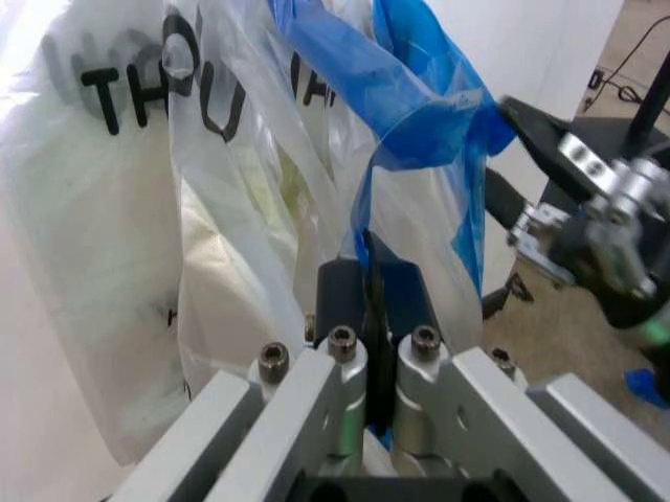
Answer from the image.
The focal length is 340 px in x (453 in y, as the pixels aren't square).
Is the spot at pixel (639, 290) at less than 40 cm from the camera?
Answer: yes
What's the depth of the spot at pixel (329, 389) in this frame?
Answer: 7.9 cm
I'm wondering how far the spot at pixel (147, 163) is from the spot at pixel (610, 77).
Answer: 200.6 cm
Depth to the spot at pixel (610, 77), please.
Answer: 155.3 cm
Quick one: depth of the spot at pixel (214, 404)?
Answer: 7.2 cm
